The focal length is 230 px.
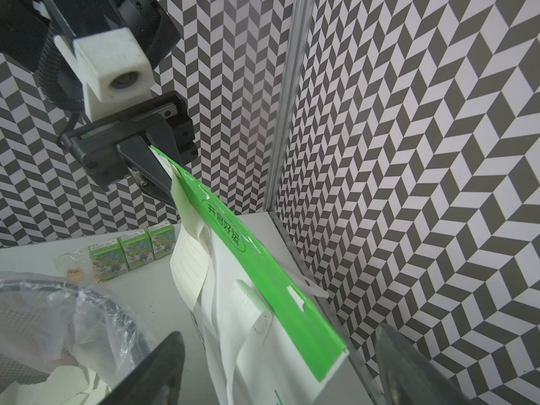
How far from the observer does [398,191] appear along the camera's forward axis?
1.094 ft

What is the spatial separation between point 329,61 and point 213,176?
0.38 m

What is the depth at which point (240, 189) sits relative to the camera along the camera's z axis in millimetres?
704

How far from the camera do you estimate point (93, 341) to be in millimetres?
164

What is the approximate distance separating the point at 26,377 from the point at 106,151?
0.646 ft

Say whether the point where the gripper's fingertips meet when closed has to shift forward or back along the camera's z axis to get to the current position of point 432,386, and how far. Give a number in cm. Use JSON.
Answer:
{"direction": "back", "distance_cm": 3.6}

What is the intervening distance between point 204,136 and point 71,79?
397 millimetres

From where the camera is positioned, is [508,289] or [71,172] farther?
[71,172]

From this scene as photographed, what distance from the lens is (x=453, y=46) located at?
26.5cm

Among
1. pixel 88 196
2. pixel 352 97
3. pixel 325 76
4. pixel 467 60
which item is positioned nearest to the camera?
pixel 467 60

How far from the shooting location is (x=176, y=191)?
6.80 inches

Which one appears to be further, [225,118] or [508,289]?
[225,118]

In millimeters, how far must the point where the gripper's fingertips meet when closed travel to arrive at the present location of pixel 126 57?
161

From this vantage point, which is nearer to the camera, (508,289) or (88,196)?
(508,289)

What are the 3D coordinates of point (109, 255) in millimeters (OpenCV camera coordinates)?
(-313, 97, 425)

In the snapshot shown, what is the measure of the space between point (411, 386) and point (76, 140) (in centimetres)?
23.8

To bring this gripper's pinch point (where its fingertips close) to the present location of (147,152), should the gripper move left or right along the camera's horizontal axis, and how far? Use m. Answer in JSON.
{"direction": "left", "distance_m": 0.104}

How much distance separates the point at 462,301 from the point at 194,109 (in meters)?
0.56

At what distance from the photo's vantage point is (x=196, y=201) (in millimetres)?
165

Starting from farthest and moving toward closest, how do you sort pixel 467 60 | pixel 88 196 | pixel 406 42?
pixel 88 196
pixel 406 42
pixel 467 60

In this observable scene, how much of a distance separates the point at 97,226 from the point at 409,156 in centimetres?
68.8

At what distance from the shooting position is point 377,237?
0.38 m

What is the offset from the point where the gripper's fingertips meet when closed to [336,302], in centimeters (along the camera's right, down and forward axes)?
(14.0, 14.7, 39.2)

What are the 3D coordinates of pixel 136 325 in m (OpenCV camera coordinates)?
(-0.090, 0.077, 0.147)

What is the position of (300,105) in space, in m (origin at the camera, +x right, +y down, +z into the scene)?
(0.073, -0.213, 0.548)

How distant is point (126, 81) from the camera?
0.466ft

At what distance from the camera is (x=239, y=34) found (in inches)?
18.78
